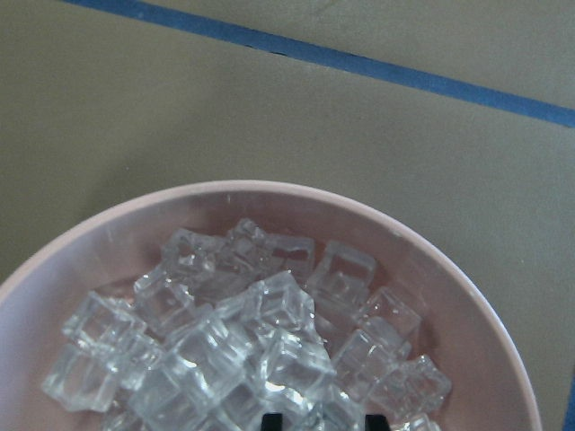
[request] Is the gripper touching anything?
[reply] Its dark tips are at the bottom edge, by the clear cubes, but it's not clear whether they touch any.
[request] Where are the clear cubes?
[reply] In the round pink container
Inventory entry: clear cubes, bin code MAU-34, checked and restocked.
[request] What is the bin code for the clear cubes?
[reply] The bin code is MAU-34.
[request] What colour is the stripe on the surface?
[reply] The stripe is blue.
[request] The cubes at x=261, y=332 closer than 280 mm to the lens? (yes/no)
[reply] yes
